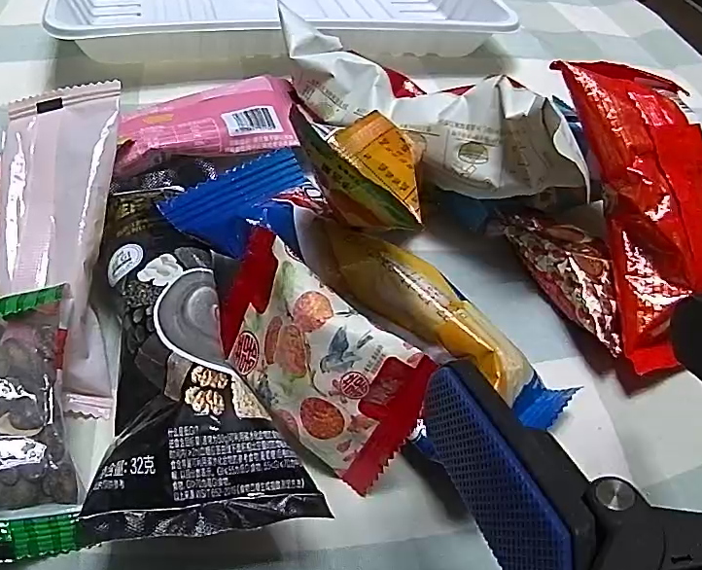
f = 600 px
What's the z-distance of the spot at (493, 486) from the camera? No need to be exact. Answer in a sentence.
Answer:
From the lens, the spot at (493, 486) is about 9 centimeters away.
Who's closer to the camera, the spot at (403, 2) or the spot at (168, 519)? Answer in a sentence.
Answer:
Looking at the spot at (403, 2) and the spot at (168, 519), the camera sits closer to the spot at (168, 519).
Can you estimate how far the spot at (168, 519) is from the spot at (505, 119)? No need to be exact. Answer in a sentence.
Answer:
The spot at (505, 119) and the spot at (168, 519) are 18 centimeters apart.
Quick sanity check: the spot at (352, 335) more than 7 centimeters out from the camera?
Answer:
Yes.
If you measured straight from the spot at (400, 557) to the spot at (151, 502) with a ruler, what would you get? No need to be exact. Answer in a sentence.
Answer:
The spot at (400, 557) and the spot at (151, 502) are 8 centimeters apart.
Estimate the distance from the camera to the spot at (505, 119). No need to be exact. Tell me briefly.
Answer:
The camera depth at the spot at (505, 119) is 22 centimeters.
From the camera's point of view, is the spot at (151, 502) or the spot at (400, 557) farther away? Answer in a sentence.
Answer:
From the camera's viewpoint, the farther of the spot at (400, 557) and the spot at (151, 502) is the spot at (400, 557).
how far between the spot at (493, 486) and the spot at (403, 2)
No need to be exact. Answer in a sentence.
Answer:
The estimated distance from the spot at (403, 2) to the spot at (493, 486) is 43 centimeters.
